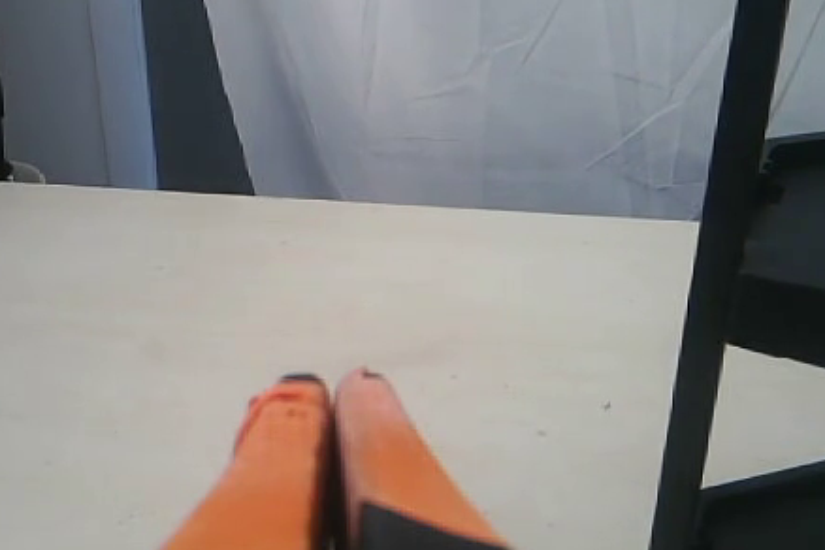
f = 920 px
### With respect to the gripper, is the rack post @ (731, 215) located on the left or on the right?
Right.

